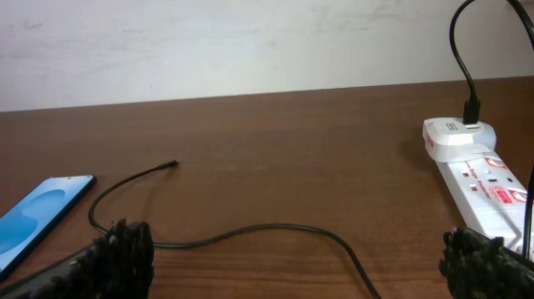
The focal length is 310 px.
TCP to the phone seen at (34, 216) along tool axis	20.8 centimetres
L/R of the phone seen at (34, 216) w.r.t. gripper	left
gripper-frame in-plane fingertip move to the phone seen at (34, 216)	31.5 centimetres left, 17.4 centimetres down
